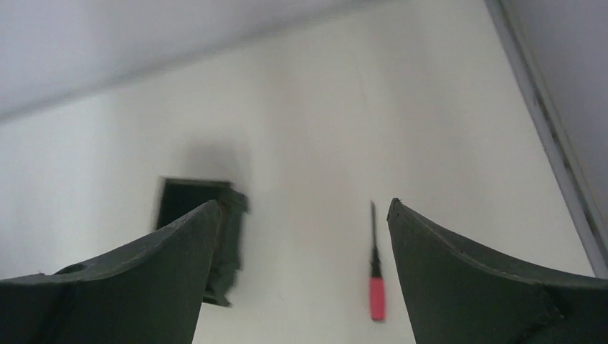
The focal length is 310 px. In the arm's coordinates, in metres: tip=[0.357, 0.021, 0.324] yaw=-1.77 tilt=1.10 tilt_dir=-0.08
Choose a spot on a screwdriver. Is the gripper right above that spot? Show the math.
Screwdriver: pixel (376, 282)
Where the gripper would land: (355, 224)
Error right in the picture ≈ 0.028 m
Error up in the picture ≈ -0.080 m
Picture right, in the arm's axes = (cos(yaw), sin(yaw)) = (cos(-1.77), sin(-1.77)) = (-0.198, -0.980)
Picture up, in the arm's axes = (-sin(yaw), cos(yaw)) = (0.980, -0.198)
Move = error right × picture right + error up × picture up = 0.028 × (-0.198, -0.980) + (-0.080) × (0.980, -0.198) = (-0.084, -0.012) m
Goal = tip + move = (0.357, 0.021) + (-0.084, -0.012) = (0.273, 0.009) m
Distance to move = √((-0.084)² + (-0.012)²) = 0.085 m
Lined up (within 0.02 m)? 0.085 ≥ 0.02, so no
